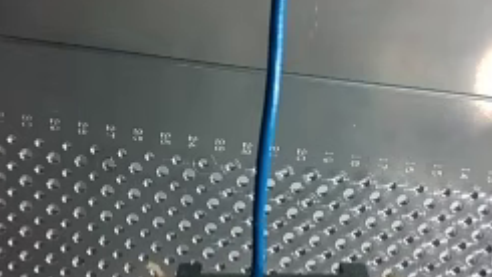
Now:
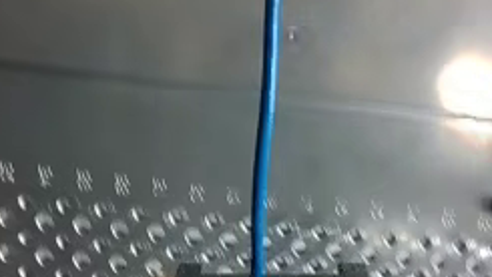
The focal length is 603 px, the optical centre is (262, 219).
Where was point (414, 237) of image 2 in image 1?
[465, 190]
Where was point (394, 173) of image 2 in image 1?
[452, 141]
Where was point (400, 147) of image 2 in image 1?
[457, 122]
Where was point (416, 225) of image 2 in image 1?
[467, 181]
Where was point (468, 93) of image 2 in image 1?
out of view
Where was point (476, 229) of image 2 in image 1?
out of view
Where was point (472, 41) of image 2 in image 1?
out of view
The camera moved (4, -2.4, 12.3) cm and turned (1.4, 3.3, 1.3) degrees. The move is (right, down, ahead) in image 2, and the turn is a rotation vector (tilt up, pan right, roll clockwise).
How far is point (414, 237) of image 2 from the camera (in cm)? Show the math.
Match in image 1: (465, 190)
Lens distortion: small
Without the rotation = (465, 190) rotated by (-1.4, -3.3, -1.3) degrees = (426, 201)
Disparity in y = 201 - 237 = -36 px
Pixels from centre = 201 - 219 = -18 px
Depth = (focal length * move down - pixels from centre * move ahead) / disparity = (603 * (-2.4) - (-18) * 12.3) / (-36) = (-1447.2 - (-221.4)) / (-36) = -1225.8 / (-36) = 34.0 cm
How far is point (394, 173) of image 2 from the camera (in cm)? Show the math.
Match in image 1: (452, 141)
Lens distortion: small
Without the rotation = (452, 141) rotated by (-1.4, -3.3, -1.3) degrees = (412, 153)
Disparity in y = 153 - 173 = -20 px
Pixels from centre = 153 - 219 = -66 px
Depth = (focal length * move down - pixels from centre * move ahead) / disparity = (603 * (-2.4) - (-66) * 12.3) / (-20) = (-1447.2 - (-811.8)) / (-20) = -635.4 / (-20) = 31.8 cm
